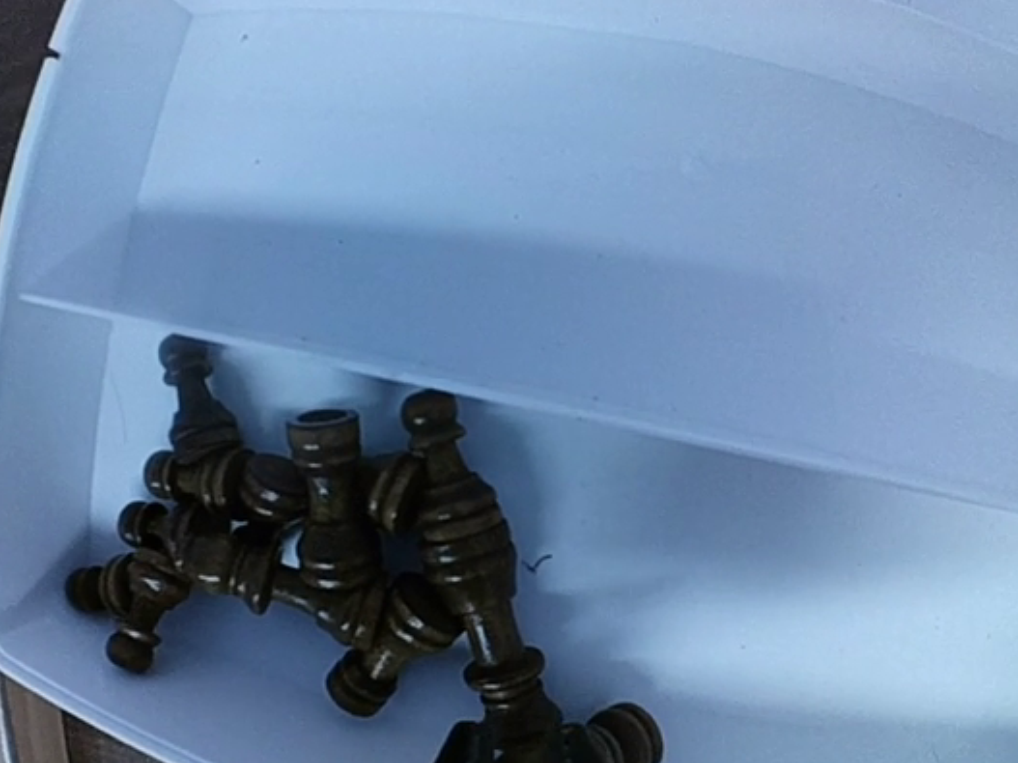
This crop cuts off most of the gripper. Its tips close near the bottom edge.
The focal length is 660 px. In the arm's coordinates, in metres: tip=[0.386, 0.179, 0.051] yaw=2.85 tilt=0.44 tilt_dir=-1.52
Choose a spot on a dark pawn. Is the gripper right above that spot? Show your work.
Dark pawn: pixel (418, 626)
Spot straight below the gripper: (539, 687)
Error right in the picture ≈ -0.023 m
Error up in the picture ≈ 0.013 m
Picture right, in the arm's axes = (cos(yaw), sin(yaw)) = (cos(2.85), sin(2.85)) = (-0.958, 0.287)
Picture up, in the arm's axes = (-sin(yaw), cos(yaw)) = (-0.287, -0.958)
Move = error right × picture right + error up × picture up = -0.023 × (-0.958, 0.287) + 0.013 × (-0.287, -0.958) = (0.018, -0.019) m
Target = tip + move = (0.386, 0.179) + (0.018, -0.019) = (0.404, 0.160) m
Length of the move = √(0.018² + (-0.019)²) = 0.026 m
Lined up (within 0.02 m)? 0.026 ≥ 0.02, so no
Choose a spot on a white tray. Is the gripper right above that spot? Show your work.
White tray: pixel (667, 205)
Spot straight below the gripper: (539, 687)
Error right in the picture ≈ 0.026 m
Error up in the picture ≈ 0.092 m
Picture right, in the arm's axes = (cos(yaw), sin(yaw)) = (cos(2.85), sin(2.85)) = (-0.958, 0.287)
Picture up, in the arm's axes = (-sin(yaw), cos(yaw)) = (-0.287, -0.958)
Move = error right × picture right + error up × picture up = 0.026 × (-0.958, 0.287) + 0.092 × (-0.287, -0.958) = (-0.051, -0.081) m
Target = tip + move = (0.386, 0.179) + (-0.051, -0.081) = (0.335, 0.098) m
Length of the move = √((-0.051)² + (-0.081)²) = 0.096 m
Lined up (within 0.02 m)? 0.096 ≥ 0.02, so no
